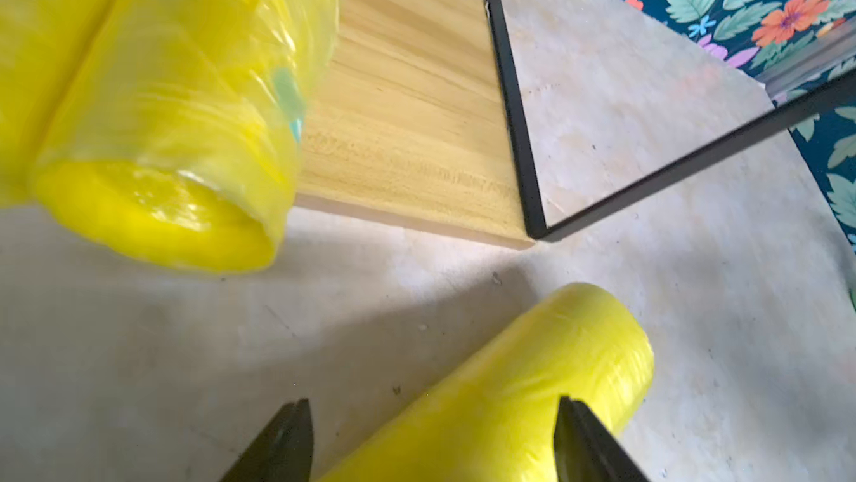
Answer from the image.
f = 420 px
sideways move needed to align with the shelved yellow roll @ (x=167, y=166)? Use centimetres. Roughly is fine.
5 cm to the left
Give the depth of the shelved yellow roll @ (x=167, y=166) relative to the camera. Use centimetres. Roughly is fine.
8 cm
